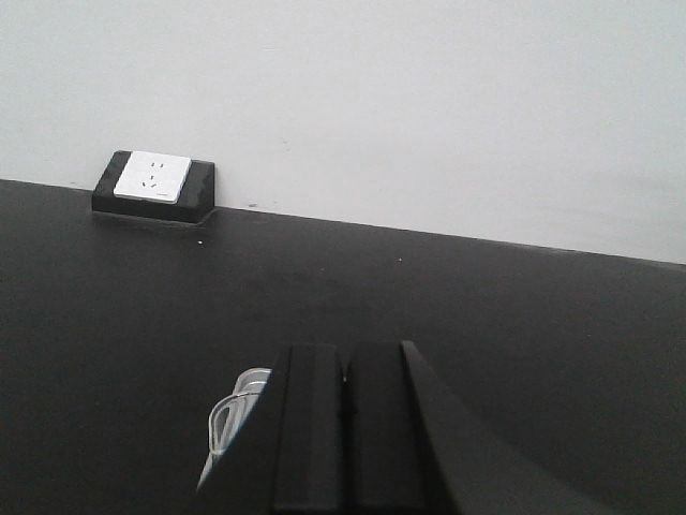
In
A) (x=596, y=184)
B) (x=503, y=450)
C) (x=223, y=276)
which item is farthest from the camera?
(x=596, y=184)

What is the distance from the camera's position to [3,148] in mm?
808

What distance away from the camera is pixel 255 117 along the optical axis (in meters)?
0.778

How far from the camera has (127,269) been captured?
1.913ft

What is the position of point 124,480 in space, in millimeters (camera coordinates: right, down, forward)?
(-131, 143, 321)

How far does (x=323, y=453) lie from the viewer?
7.9 centimetres

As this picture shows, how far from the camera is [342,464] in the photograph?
0.079 meters

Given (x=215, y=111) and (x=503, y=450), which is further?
(x=215, y=111)

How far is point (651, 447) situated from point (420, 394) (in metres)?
0.407

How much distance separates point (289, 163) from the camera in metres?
0.798

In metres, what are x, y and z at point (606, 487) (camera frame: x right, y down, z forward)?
(0.178, 0.167, 0.363)

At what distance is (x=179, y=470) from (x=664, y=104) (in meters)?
0.762

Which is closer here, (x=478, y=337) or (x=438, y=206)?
(x=478, y=337)

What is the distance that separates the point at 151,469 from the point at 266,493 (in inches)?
11.87

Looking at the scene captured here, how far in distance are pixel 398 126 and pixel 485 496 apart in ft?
2.417

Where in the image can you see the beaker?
[241, 402]

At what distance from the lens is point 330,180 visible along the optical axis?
2.636 feet

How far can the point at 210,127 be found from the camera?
0.785 metres
